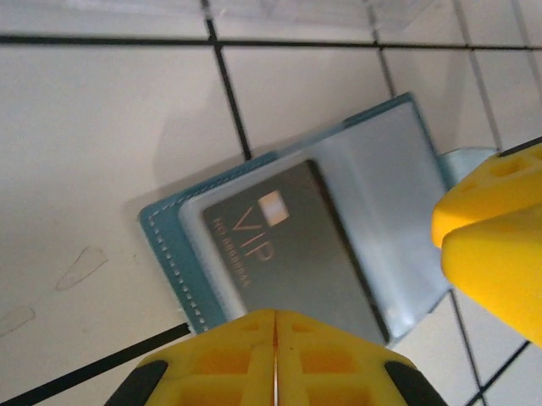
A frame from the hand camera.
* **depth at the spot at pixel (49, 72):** 10 cm
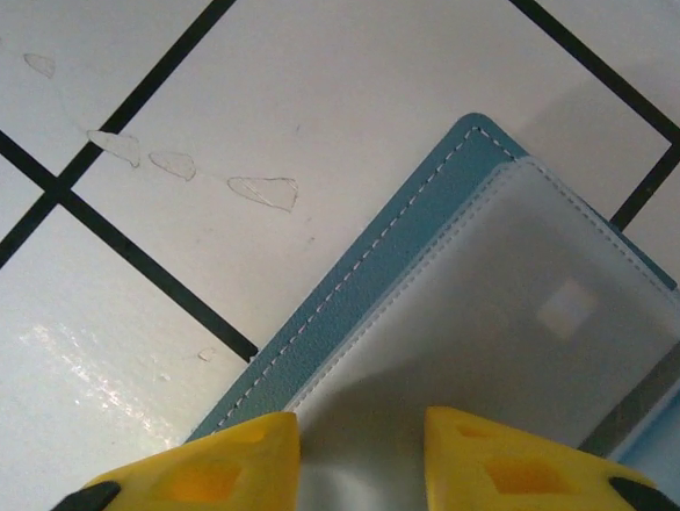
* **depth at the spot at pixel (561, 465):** 7 cm
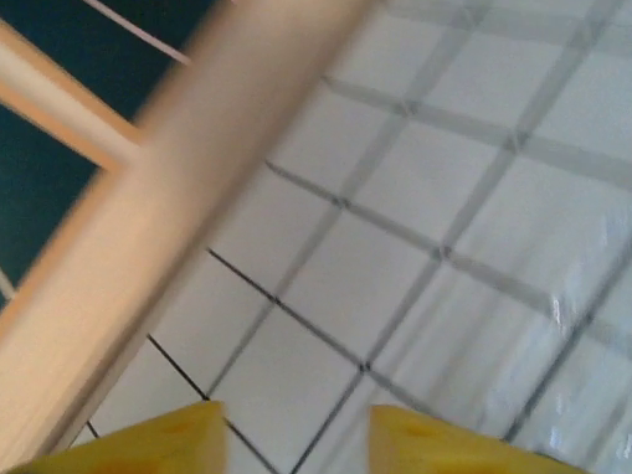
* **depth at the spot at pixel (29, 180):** 36 cm
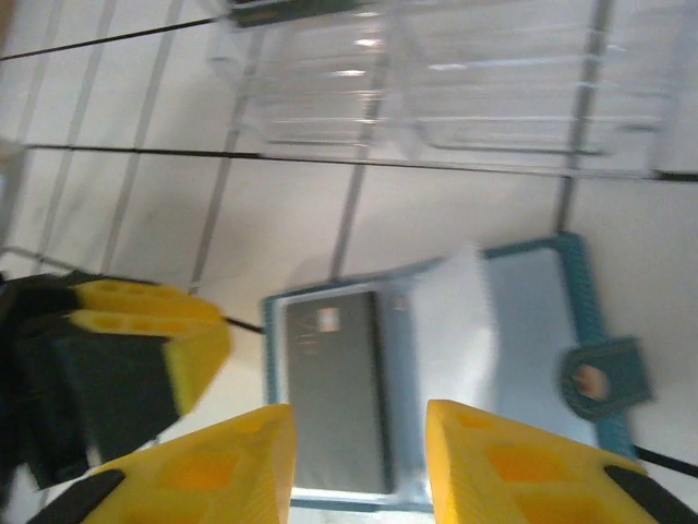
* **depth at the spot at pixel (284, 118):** 26 cm
